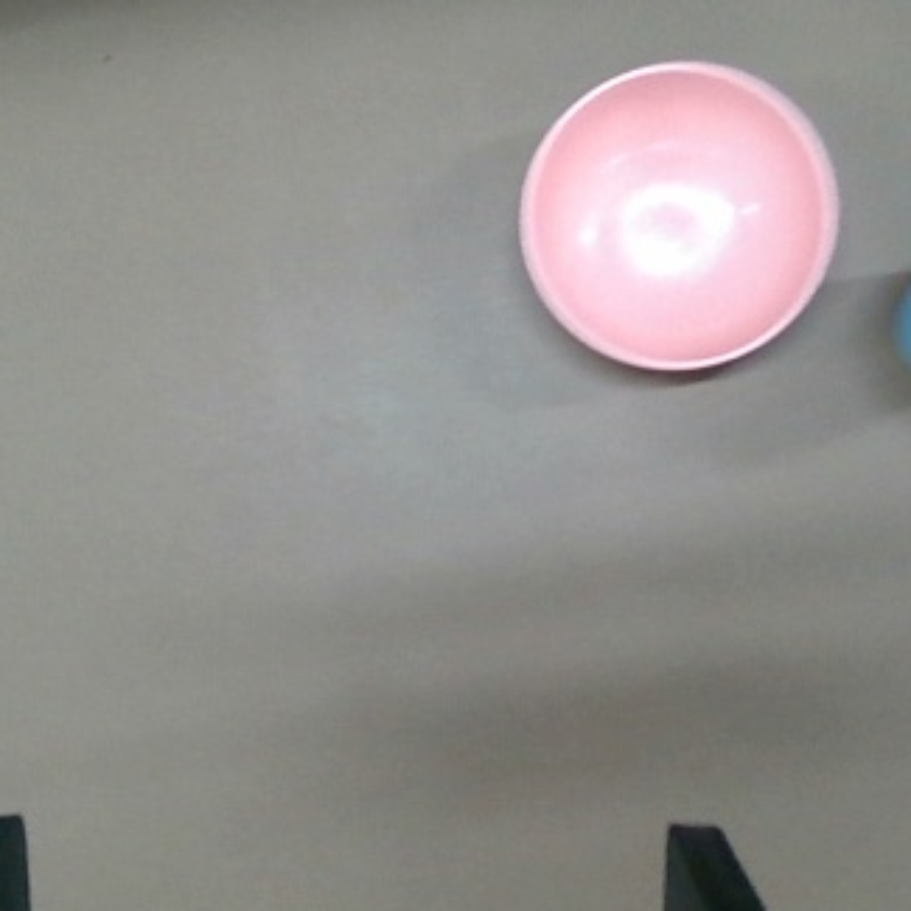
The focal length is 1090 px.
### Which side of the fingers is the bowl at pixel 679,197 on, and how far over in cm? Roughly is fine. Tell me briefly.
Just about 14 centimeters to the right.

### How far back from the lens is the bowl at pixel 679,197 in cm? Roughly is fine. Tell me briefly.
That's 52 centimeters.

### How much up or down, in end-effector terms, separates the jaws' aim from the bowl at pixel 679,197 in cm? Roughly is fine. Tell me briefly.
About 14 centimeters up.

